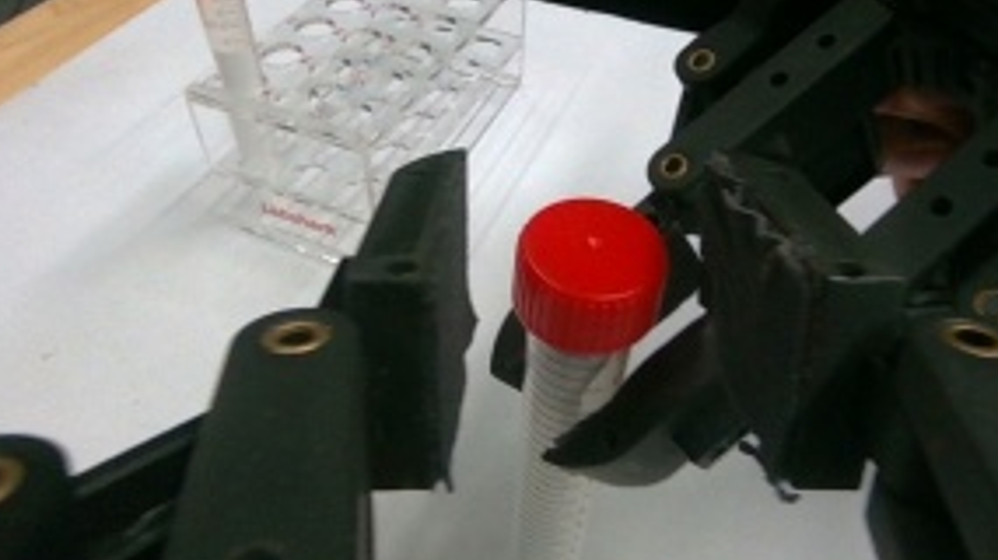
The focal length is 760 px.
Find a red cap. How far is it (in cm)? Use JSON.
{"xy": [593, 253], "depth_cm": 9.9}
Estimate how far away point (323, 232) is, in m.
0.327
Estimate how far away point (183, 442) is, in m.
0.067
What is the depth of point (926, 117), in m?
0.152
